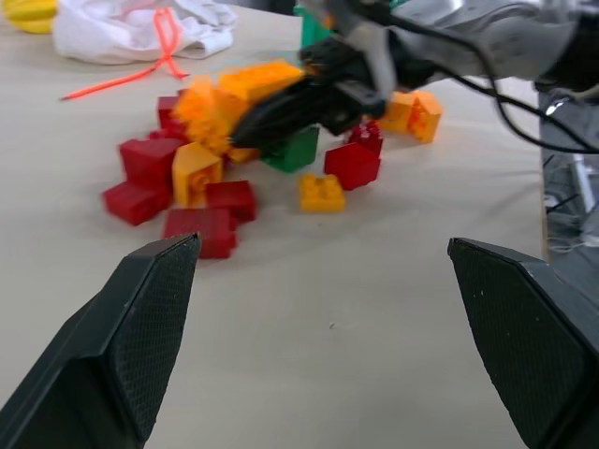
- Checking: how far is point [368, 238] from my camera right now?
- 22.4 centimeters
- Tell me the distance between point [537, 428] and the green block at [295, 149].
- 22.4 centimeters
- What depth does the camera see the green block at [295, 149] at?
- 26.5 centimeters
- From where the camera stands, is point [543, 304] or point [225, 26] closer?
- point [543, 304]
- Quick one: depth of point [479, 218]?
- 25.3 centimeters
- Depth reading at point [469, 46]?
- 24.7 centimeters
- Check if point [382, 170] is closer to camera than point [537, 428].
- no
